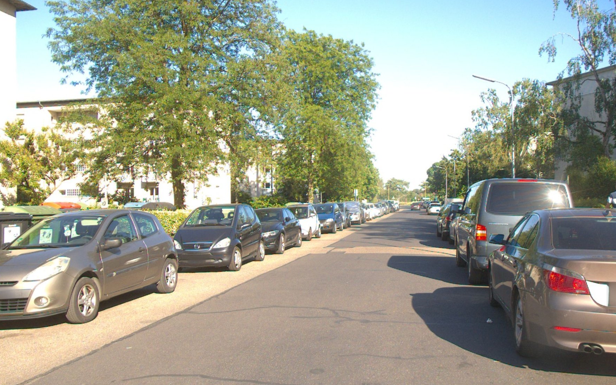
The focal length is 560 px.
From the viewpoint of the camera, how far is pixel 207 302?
8950 millimetres

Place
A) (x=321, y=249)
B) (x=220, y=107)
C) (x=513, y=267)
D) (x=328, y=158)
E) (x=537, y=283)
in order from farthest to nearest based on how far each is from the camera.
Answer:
(x=328, y=158)
(x=220, y=107)
(x=321, y=249)
(x=513, y=267)
(x=537, y=283)

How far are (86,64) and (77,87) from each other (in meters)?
2.61

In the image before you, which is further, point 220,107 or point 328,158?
point 328,158

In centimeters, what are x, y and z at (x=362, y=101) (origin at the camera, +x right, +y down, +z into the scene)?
(667, -1059, 6872)

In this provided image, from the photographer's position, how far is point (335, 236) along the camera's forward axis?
26.5 meters

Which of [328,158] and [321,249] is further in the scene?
[328,158]

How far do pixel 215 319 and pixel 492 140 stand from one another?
66791mm

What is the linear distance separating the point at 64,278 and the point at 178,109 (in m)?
19.8

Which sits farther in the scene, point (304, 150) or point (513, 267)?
point (304, 150)

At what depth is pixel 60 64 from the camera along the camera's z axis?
1023 inches

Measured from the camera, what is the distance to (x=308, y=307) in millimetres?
8283

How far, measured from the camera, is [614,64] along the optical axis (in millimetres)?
30910

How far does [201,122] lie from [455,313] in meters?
20.9

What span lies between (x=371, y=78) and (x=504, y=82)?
112ft

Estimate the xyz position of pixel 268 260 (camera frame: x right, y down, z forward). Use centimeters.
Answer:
(-109, 181, 1565)

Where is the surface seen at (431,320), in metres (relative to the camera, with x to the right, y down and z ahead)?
(1.62, 1.60, 7.38)

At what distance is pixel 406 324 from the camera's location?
7106mm

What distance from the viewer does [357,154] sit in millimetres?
67221

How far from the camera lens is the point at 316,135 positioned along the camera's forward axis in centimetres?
6490

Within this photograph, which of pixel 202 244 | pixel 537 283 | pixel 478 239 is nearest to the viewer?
pixel 537 283

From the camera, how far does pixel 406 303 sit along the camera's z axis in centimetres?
858

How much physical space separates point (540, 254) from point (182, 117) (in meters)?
22.8
